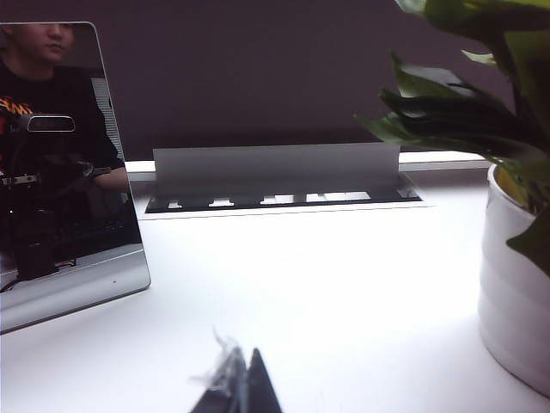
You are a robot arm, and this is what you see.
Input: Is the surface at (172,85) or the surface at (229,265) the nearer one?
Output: surface at (229,265)
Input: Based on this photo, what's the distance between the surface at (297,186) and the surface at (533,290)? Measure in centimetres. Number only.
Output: 37.0
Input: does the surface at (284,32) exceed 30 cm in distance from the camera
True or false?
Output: true
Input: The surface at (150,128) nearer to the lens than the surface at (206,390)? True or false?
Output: false
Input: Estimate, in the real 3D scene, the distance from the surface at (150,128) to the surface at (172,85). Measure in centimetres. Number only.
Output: 7.1
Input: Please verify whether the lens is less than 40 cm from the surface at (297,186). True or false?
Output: false
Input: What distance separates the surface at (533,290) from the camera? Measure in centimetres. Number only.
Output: 24.1
